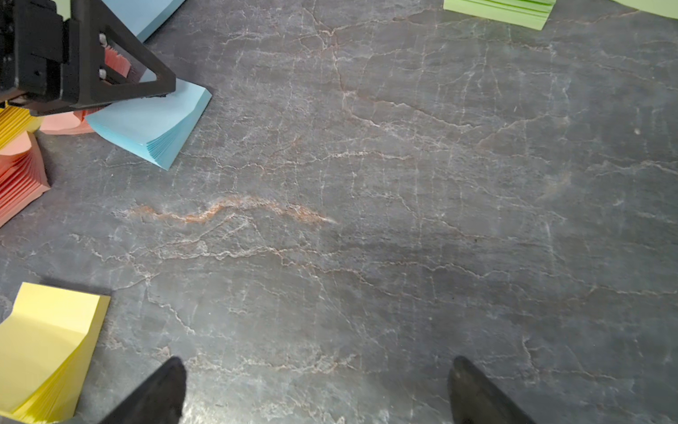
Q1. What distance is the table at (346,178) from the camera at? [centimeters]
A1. 22.3 centimeters

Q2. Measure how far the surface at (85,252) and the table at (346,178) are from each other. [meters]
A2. 0.223 meters

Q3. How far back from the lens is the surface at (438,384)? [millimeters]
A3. 175 millimeters

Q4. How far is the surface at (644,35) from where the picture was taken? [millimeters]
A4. 228 millimeters

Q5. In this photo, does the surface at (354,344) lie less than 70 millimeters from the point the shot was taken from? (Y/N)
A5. N

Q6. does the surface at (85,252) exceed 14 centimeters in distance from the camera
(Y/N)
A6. Y

